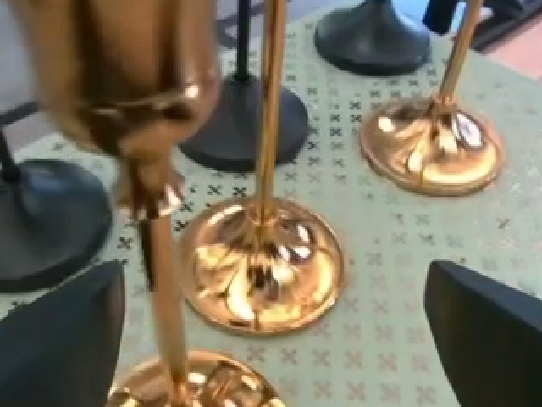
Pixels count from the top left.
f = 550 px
The surface at [502, 12] is at a depth of 63.1 cm.
From the surface at [502, 12] to the surface at [254, 394] it is 58.6 cm.
distance from the surface at [334, 404] to the surface at [337, 111] is roughly 16.8 cm
